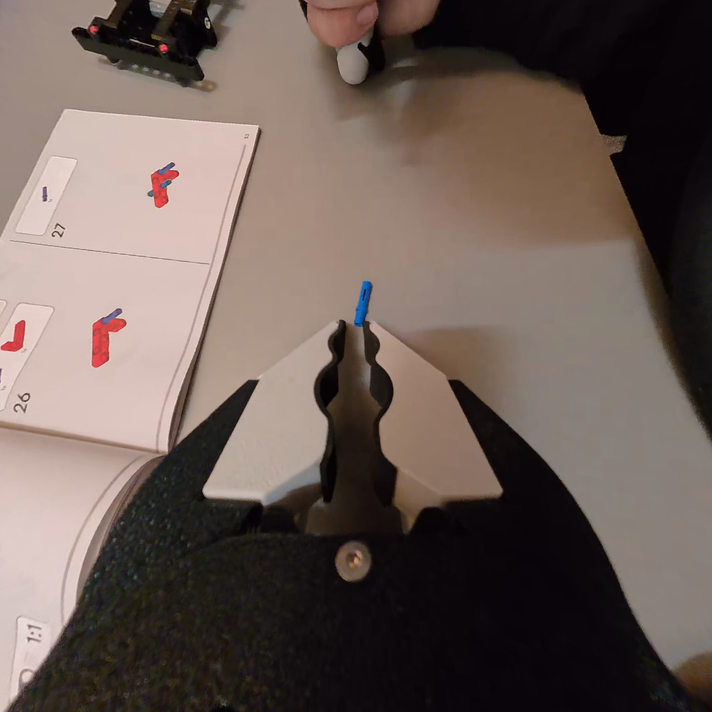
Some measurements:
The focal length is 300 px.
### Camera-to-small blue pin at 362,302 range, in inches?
Looks like 6.1 inches.

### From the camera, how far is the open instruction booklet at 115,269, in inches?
I'd say 6.4 inches.

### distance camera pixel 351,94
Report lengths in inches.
Depth: 7.6 inches.

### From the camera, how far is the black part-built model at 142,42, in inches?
It's roughly 7.6 inches from the lens.

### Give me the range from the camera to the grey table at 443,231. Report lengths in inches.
Estimated at 6.6 inches.

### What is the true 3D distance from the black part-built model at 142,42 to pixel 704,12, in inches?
Roughly 12.5 inches.

